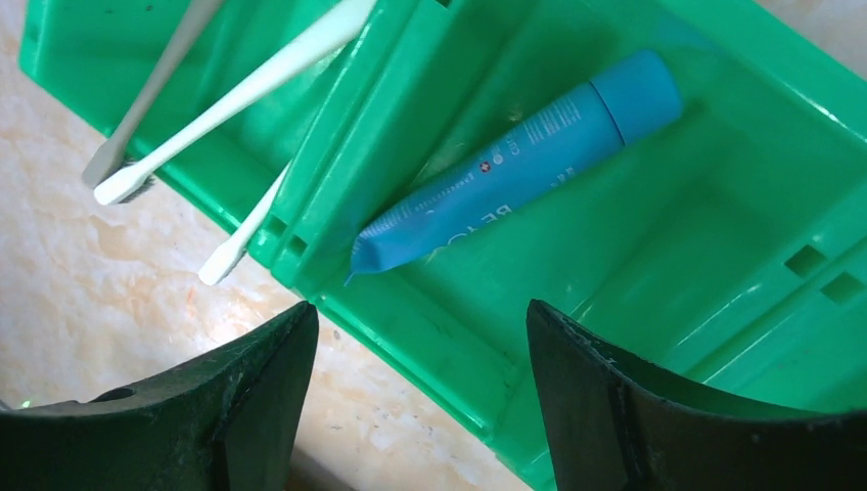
If the blue toothpaste tube were shoved to the right across the picture, would it head toward the middle or the edge?
Options: the middle | the edge
=> the edge
Of right or left, which half of the picture contains the blue toothpaste tube?
Options: right | left
=> right
